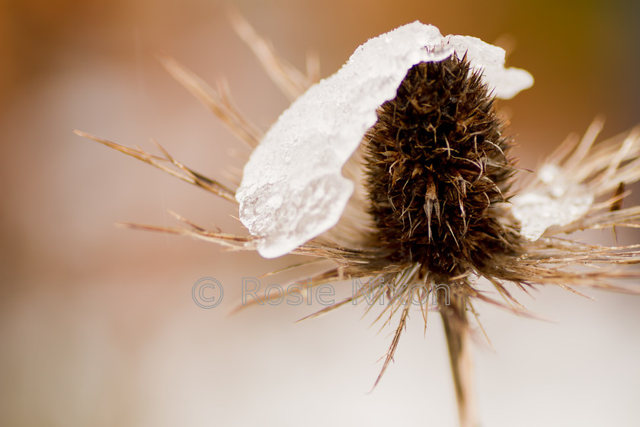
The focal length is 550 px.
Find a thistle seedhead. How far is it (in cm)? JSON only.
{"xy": [440, 173], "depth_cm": 7.3}
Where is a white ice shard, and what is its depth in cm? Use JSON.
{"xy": [336, 131], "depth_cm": 5.8}
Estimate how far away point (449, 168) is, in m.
0.074
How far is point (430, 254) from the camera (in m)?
0.077
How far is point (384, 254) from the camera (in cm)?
8.1
